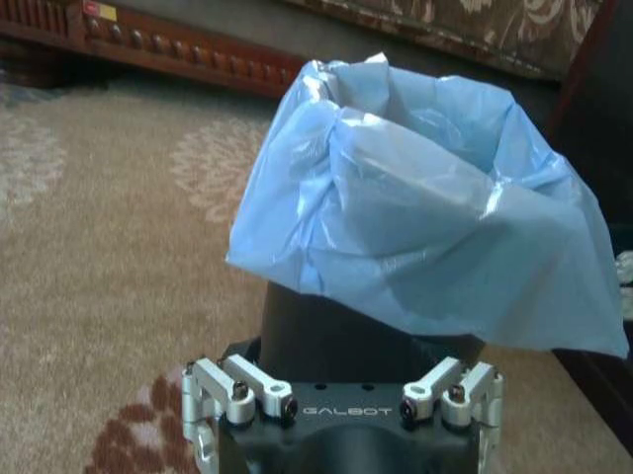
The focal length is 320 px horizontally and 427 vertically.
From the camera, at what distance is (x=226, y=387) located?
132mm

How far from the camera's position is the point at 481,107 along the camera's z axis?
0.997 feet

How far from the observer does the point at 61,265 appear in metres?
0.417

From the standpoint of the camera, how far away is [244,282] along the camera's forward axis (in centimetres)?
48.4

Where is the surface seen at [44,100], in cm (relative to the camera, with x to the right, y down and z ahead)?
(-57.5, -21.9, 66.4)

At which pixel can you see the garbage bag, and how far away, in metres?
(426, 227), 0.198 metres

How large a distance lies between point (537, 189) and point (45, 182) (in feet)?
2.178

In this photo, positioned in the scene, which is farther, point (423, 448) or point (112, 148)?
point (112, 148)

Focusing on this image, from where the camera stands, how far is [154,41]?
68.7 cm

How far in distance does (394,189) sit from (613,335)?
0.199 m

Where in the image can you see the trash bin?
(336, 337)

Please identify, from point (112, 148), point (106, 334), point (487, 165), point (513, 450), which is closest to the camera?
point (487, 165)

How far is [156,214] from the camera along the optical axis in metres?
0.530

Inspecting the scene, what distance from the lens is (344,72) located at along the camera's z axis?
1.024 ft

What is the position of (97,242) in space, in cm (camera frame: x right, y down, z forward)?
(-32.1, 0.1, 45.9)

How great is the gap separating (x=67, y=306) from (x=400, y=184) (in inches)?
16.01

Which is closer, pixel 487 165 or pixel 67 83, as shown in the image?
pixel 487 165

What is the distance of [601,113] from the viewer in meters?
0.541

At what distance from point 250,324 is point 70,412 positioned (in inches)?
7.83
